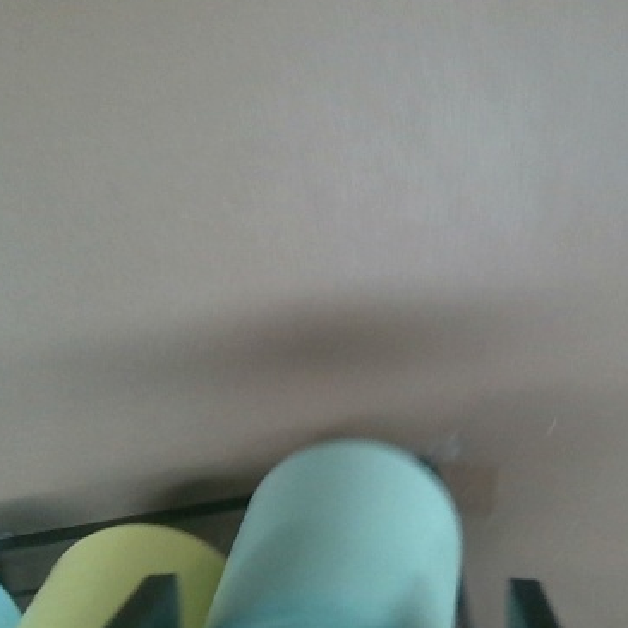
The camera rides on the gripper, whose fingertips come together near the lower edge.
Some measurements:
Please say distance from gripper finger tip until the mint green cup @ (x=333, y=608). About 1.4 cm.
